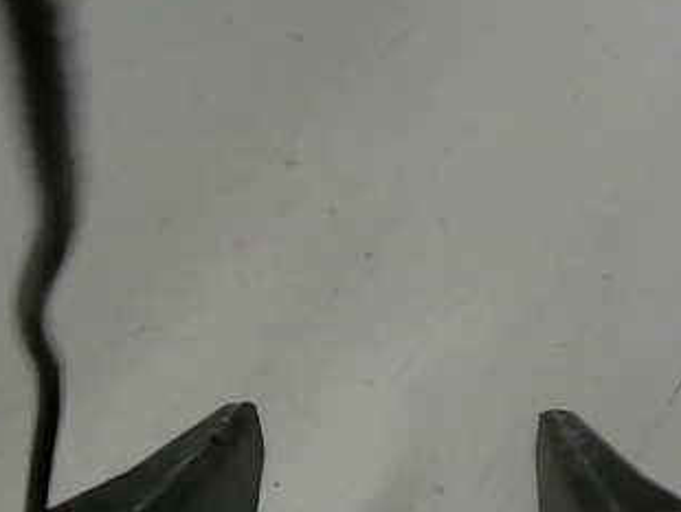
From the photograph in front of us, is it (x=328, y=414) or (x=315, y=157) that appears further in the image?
(x=315, y=157)

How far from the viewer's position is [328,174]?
0.849ft

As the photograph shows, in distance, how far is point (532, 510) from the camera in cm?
20.8

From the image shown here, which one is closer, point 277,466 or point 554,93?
point 277,466

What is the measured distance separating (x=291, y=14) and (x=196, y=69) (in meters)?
0.04

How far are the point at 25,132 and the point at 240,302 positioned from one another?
0.09 meters

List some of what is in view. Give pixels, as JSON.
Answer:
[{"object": "thin black cable", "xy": [45, 240]}]

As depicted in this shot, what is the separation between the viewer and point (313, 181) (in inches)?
10.14

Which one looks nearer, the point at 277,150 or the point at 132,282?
the point at 132,282

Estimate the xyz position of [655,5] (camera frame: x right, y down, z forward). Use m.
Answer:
(0.108, -0.086, 0.294)

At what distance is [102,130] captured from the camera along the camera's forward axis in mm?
266

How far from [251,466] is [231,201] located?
11.8 cm

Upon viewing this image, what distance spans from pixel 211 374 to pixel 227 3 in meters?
0.13

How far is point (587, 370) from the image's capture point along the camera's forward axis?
22.7 centimetres

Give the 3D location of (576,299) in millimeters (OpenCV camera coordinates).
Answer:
(67, 12, 238)

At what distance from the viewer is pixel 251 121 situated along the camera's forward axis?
0.27 m

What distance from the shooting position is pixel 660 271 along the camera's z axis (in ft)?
0.80

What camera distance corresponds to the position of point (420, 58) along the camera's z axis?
11.06 inches
